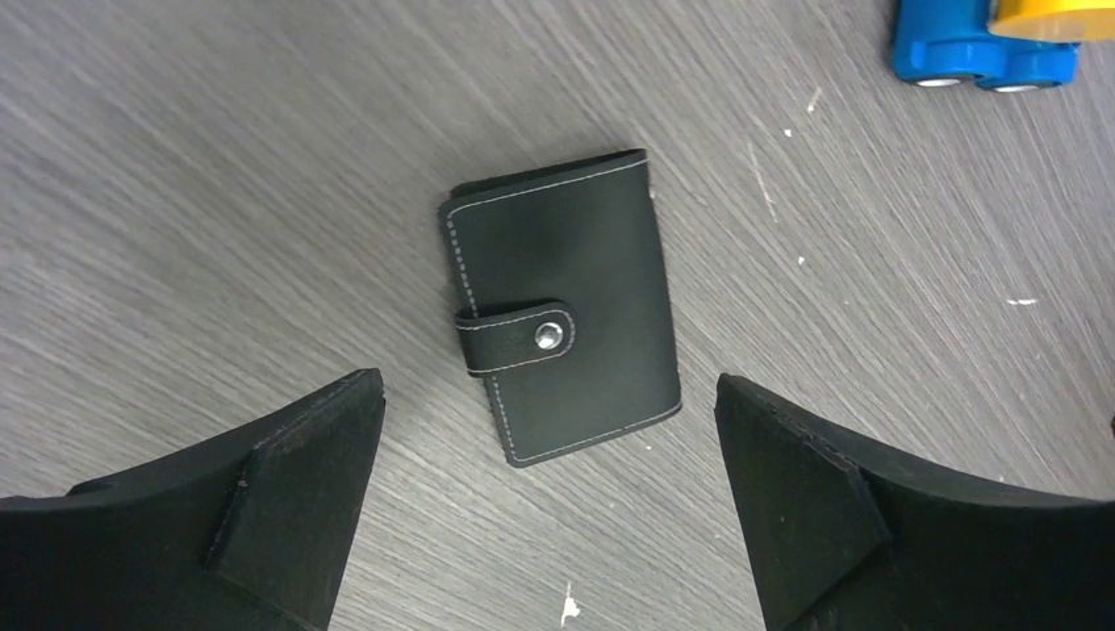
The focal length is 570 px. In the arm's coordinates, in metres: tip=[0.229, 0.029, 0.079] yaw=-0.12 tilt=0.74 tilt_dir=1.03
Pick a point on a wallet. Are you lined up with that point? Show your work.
Wallet: at (563, 321)
Spot straight below the gripper: (497, 343)
Error right in the picture: about 0.024 m
Error up in the picture: about 0.006 m
Picture right, in the arm's axes = (cos(yaw), sin(yaw)) = (cos(-0.12), sin(-0.12)) = (0.993, -0.120)
Picture up, in the arm's axes = (-sin(yaw), cos(yaw)) = (0.120, 0.993)
Move = error right * picture right + error up * picture up = 0.024 * (0.993, -0.120) + 0.006 * (0.120, 0.993) = (0.025, 0.003) m
Goal = tip + move = (0.229, 0.029) + (0.025, 0.003) = (0.254, 0.032) m
Length of the move = sqrt(0.025^2 + 0.003^2) = 0.025 m
Lined up (within 0.02 m)? 0.025 >= 0.02, so no
